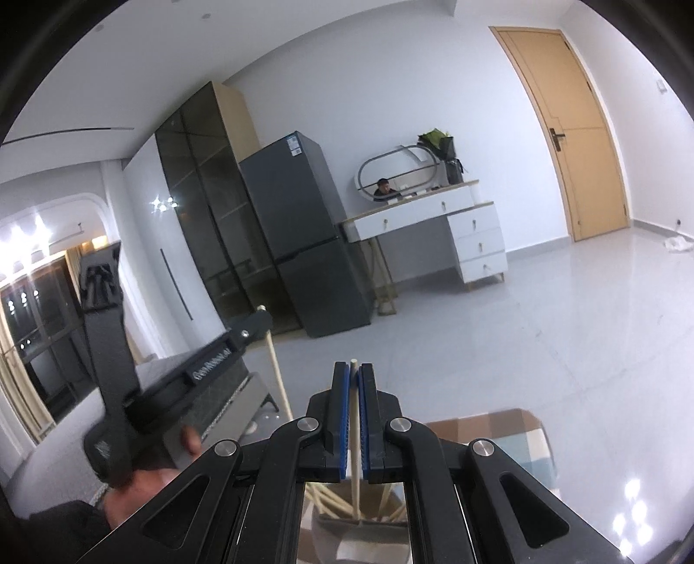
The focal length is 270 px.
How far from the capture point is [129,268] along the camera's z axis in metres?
1.931

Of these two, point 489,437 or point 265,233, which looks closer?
point 489,437

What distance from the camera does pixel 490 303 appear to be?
4.927 ft

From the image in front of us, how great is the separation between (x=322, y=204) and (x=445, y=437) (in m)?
1.476

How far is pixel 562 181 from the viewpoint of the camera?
1600 mm

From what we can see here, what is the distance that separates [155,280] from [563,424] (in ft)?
10.593

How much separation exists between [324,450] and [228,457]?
2.9 cm

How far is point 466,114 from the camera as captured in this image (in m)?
1.584

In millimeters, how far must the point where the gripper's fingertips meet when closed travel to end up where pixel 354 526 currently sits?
205

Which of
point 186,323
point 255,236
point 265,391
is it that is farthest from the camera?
point 186,323

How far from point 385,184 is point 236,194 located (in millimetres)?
1123

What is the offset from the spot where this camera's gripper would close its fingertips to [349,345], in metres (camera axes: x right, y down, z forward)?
(-0.032, 0.241, 1.563)

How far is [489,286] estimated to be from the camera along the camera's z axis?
1699 millimetres

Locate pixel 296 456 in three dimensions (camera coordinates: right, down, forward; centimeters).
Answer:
(-1.6, 4.3, 6.4)

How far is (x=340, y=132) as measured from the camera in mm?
1827

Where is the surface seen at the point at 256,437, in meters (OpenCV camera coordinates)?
(-0.462, 0.645, 1.094)

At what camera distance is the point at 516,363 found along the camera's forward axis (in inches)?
37.80

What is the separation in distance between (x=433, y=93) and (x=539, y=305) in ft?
5.696

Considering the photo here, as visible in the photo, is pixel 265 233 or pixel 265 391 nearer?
pixel 265 391

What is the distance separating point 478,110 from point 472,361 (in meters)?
1.884

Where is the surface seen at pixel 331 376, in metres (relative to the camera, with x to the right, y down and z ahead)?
(-0.126, 0.409, 1.424)

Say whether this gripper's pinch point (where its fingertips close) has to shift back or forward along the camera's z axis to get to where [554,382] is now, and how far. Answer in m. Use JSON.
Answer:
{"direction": "forward", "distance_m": 0.632}

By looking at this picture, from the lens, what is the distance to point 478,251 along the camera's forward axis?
1.583m

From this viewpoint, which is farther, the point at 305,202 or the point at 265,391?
the point at 305,202

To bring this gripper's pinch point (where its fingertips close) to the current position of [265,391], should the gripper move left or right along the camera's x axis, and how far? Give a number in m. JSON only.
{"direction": "left", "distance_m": 0.432}

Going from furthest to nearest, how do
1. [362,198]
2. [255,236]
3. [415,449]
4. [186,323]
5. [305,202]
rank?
[186,323], [362,198], [255,236], [305,202], [415,449]

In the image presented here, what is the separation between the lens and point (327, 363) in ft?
5.153
